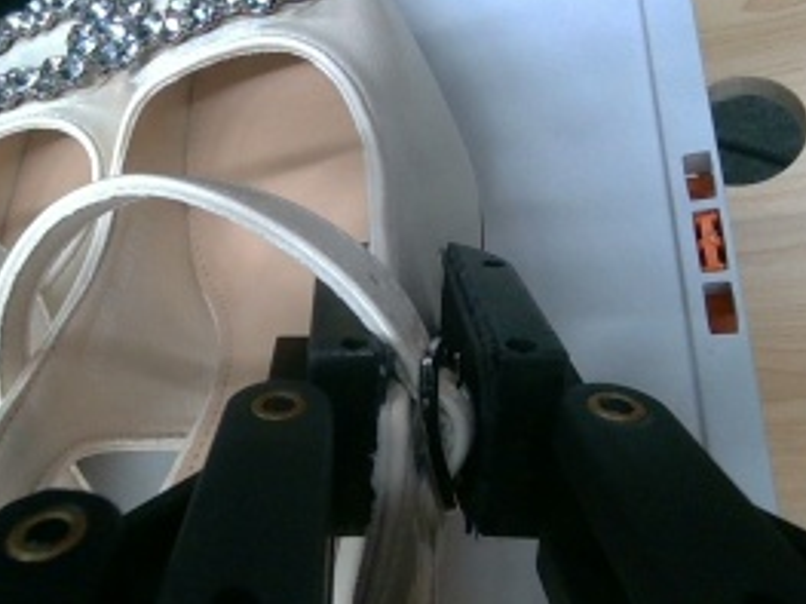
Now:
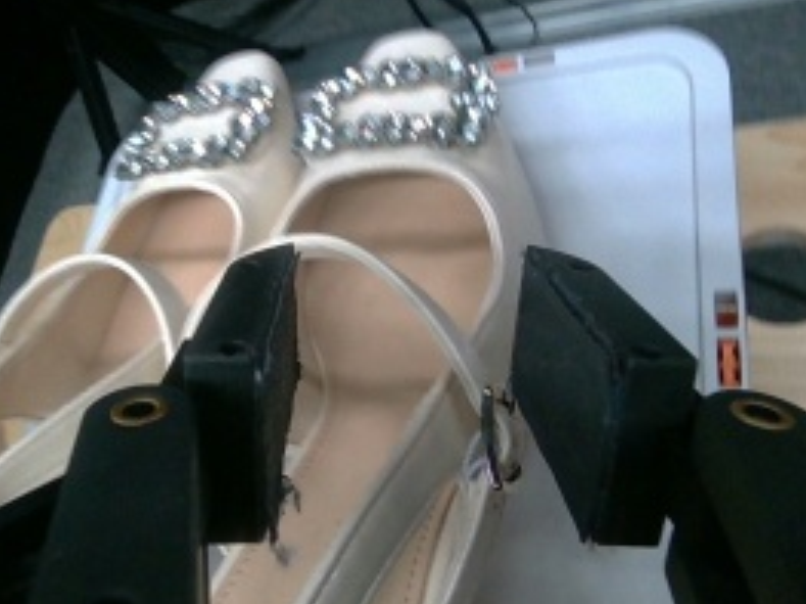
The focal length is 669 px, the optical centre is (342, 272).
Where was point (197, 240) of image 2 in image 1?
[63, 192]
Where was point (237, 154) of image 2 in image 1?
[77, 76]
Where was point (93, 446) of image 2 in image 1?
on the gripper
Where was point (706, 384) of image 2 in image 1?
[686, 272]
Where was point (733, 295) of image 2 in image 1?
[707, 159]
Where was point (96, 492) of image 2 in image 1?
on the gripper
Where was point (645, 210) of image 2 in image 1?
[588, 68]
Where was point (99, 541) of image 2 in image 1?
on the gripper
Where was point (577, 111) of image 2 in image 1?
out of view
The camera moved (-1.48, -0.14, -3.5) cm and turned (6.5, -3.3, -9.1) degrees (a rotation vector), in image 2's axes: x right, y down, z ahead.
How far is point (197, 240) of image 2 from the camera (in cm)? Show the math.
In image 1: (63, 192)
Lens distortion: small
With the camera's turn undone = (63, 192) rotated by (-6.5, 3.3, 9.1) degrees = (119, 230)
Parallax in x = 119 - 197 = -78 px
Pixels from centre = 119 - 342 = -223 px
Depth = (focal length * move right - pixels from centre * move ahead) / parallax = (669 * (-1.48) - (-223) * (-3.5)) / (-78) = (-990.12 - 780.5) / (-78) = -1770.62 / (-78) = 22.7 cm
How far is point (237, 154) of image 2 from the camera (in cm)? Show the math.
In image 1: (77, 76)
Lens distortion: small
With the camera's turn undone = (77, 76) rotated by (-6.5, 3.3, 9.1) degrees = (154, 125)
Parallax in x = 154 - 237 = -83 px
Pixels from centre = 154 - 342 = -188 px
Depth = (focal length * move right - pixels from centre * move ahead) / parallax = (669 * (-1.48) - (-188) * (-3.5)) / (-83) = (-990.12 - 658) / (-83) = -1648.12 / (-83) = 19.9 cm
